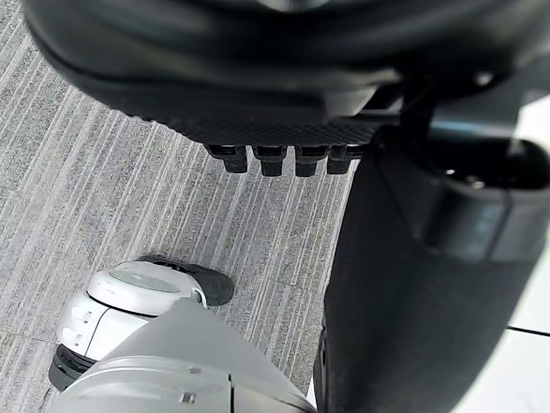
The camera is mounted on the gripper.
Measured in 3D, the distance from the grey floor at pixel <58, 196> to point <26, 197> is two inches.
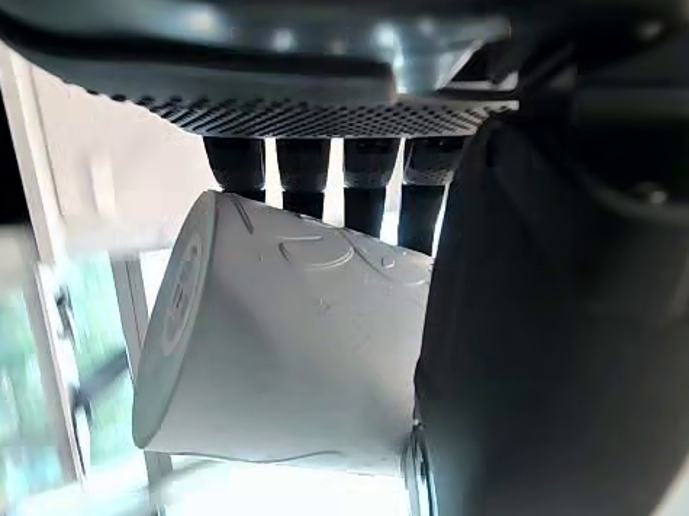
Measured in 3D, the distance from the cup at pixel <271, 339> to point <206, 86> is two inches.
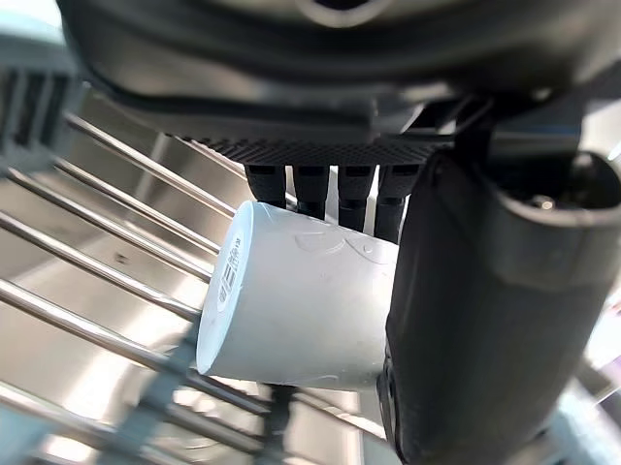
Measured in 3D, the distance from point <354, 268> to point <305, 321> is one inch.
